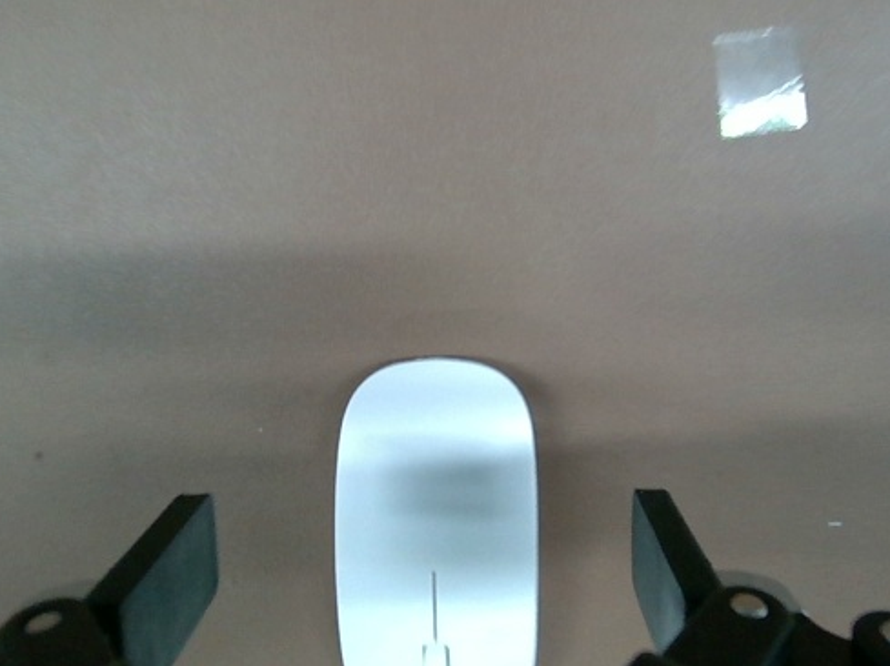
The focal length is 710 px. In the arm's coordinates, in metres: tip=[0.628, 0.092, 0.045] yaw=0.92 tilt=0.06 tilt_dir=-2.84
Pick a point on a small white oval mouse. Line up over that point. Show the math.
Small white oval mouse: pixel (435, 457)
Where the gripper would land: (444, 437)
Error right in the image ~ -0.003 m
Error up in the image ~ -0.006 m
Image right, in the arm's axes = (cos(yaw), sin(yaw)) = (cos(0.92), sin(0.92)) = (0.606, 0.796)
Image up, in the arm's axes = (-sin(yaw), cos(yaw)) = (-0.796, 0.606)
Move = error right * image right + error up * image up = -0.003 * (0.606, 0.796) + (-0.006) * (-0.796, 0.606) = (0.003, -0.006) m
New position = tip + move = (0.628, 0.092) + (0.003, -0.006) = (0.631, 0.086) m
Distance to move = sqrt(0.003**2 + (-0.006)**2) = 0.007 m
Lined up before moving (within 0.02 m)? 0.007 < 0.02, so yes
